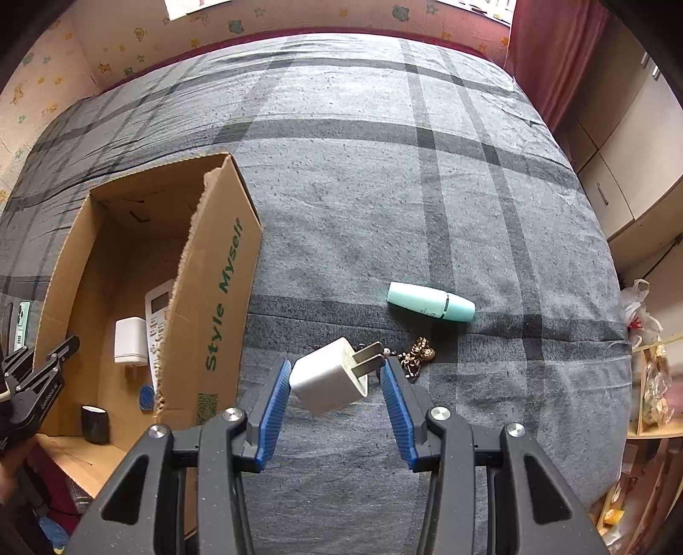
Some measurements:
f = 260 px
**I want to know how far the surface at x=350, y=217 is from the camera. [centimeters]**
28.4 cm.

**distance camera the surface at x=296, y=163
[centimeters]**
31.5 cm.

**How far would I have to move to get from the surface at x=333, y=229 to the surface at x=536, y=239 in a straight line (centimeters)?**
27.5 cm.

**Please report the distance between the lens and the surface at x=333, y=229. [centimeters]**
28.0 cm.

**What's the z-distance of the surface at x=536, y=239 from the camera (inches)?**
10.8 in.

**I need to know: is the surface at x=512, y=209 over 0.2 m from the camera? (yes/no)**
Yes.

